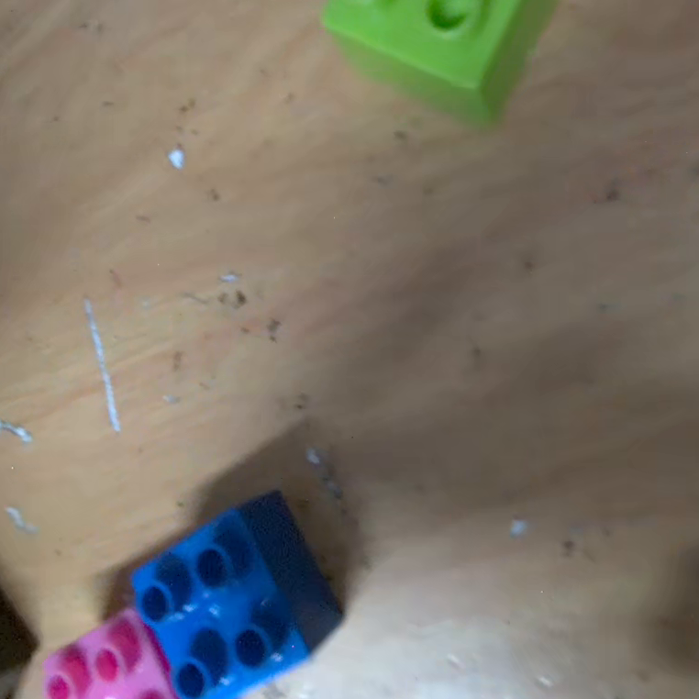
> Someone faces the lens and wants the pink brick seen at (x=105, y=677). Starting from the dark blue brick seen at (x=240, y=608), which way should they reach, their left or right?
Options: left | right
right
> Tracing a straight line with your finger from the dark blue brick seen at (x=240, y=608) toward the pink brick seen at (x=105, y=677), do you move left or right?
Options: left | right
left
